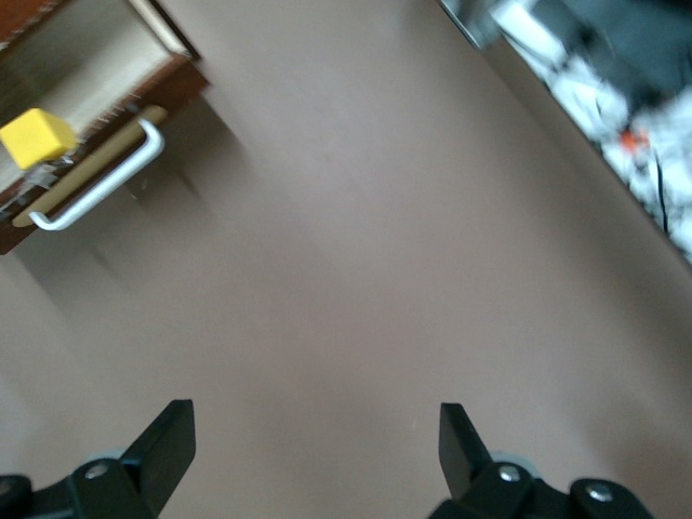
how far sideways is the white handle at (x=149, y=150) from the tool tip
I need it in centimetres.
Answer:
left by 20.3 centimetres
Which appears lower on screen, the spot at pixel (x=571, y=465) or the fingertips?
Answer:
the spot at pixel (x=571, y=465)
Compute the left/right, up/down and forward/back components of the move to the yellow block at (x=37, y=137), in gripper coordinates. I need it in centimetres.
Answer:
left by 30.0 centimetres, up by 15.3 centimetres and forward by 27.5 centimetres
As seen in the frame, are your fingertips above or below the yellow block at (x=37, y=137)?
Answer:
below
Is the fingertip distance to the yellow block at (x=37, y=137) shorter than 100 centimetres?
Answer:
yes
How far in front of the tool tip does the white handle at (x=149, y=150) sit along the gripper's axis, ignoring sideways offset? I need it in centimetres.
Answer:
30.9 centimetres
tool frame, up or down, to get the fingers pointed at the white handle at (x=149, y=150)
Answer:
up
